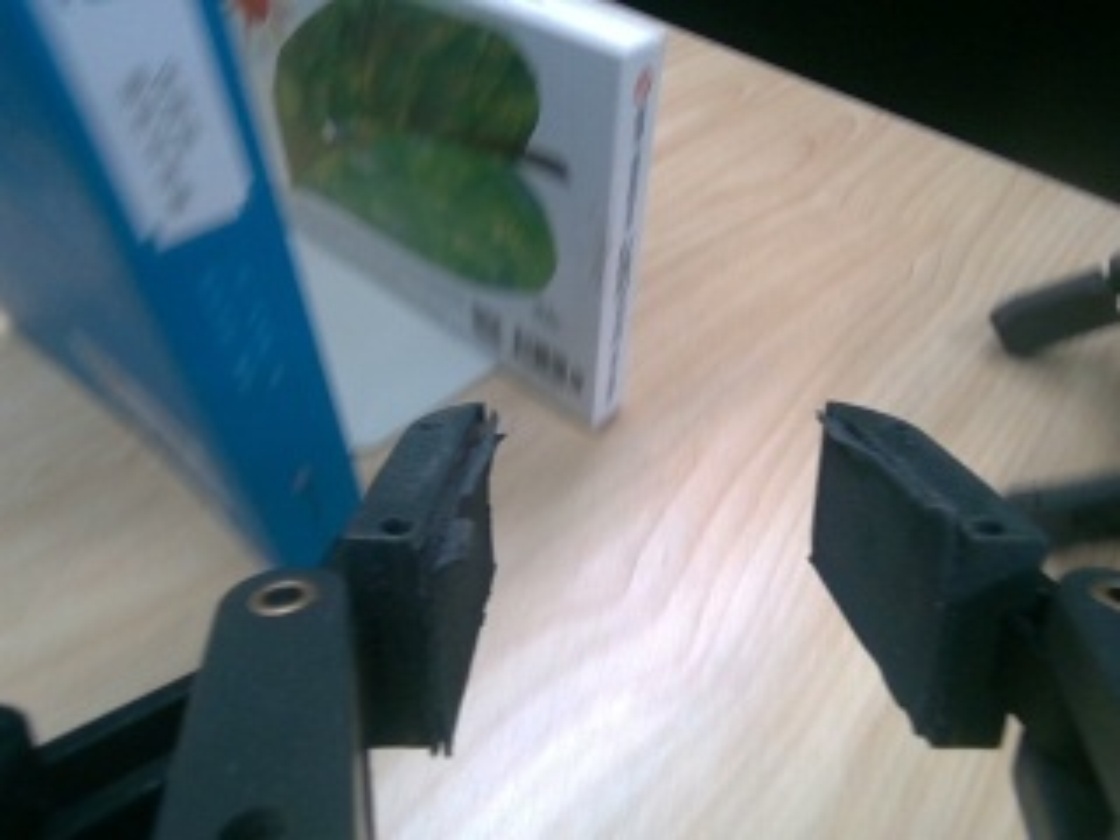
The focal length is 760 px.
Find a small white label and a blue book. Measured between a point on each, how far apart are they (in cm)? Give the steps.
Small white label: at (134, 54), depth ≈ 10.6 cm
Blue book: at (50, 113), depth ≈ 10.6 cm
Offset in the image plane ≈ 1.4 cm
Depth offset = 10.6 - 10.6 = 0.0 cm
Total distance = √(offset in the image plane² + depth offset²) = √(1.4² + 0.0²) = 1.4 cm
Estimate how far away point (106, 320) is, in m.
0.163
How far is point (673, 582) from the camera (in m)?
0.225
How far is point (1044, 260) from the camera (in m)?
0.354
